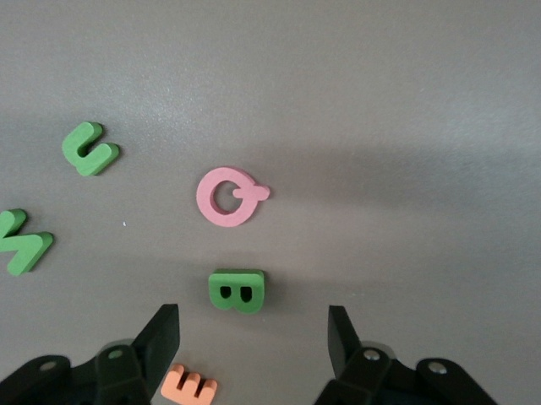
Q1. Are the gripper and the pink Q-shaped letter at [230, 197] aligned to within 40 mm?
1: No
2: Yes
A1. 1

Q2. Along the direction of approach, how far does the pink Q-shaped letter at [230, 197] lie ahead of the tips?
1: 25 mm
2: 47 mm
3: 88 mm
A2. 1

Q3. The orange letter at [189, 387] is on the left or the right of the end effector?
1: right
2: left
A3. 2

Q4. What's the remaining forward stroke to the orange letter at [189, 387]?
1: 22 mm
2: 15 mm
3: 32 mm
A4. 3

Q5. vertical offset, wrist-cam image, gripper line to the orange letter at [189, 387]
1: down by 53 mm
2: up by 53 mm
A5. 1

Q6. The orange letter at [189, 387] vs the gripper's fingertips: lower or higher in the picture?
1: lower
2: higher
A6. 1

